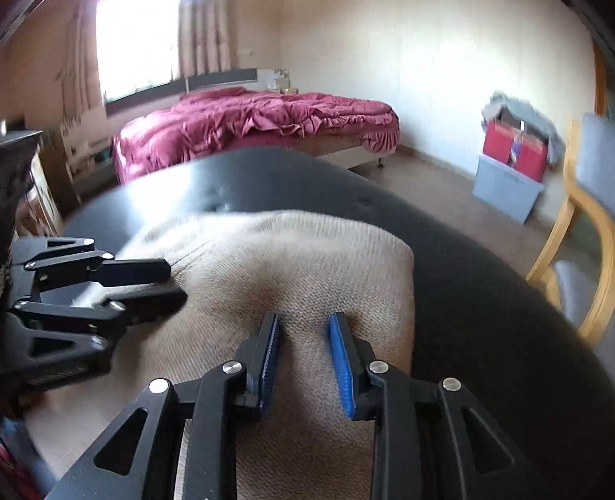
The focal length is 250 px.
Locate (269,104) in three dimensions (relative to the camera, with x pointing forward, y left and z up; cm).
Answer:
(100.6, 17.4, 69.4)

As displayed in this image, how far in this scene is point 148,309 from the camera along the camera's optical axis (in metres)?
0.111

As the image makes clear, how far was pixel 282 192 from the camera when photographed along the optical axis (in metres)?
0.319

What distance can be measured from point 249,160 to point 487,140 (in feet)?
5.762

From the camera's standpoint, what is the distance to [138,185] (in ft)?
1.219

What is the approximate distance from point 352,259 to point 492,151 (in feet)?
6.175

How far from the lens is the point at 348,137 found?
4.081 feet

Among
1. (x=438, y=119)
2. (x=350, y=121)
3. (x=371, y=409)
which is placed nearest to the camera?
(x=371, y=409)

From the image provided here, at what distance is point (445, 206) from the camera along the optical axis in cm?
140.5

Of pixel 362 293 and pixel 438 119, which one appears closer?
pixel 362 293

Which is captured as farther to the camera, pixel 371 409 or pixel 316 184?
pixel 316 184

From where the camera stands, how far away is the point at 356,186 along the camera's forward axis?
33.1 centimetres

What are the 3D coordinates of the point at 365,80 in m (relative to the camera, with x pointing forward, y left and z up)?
(2.125, -0.633, 1.832)

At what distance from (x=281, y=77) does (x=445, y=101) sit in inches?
85.06

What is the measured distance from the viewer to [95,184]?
5.146ft

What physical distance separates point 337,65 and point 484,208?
2.206m

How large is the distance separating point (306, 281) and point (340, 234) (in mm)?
45

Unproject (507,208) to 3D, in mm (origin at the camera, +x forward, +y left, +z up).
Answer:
(1382, -1535, 332)

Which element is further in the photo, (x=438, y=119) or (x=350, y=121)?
(x=438, y=119)

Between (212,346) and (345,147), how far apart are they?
136.3 centimetres

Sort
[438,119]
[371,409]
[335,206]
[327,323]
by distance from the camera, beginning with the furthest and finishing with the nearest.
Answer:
[438,119], [335,206], [327,323], [371,409]

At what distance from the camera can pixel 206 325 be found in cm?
11.2

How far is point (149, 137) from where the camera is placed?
2.483 ft
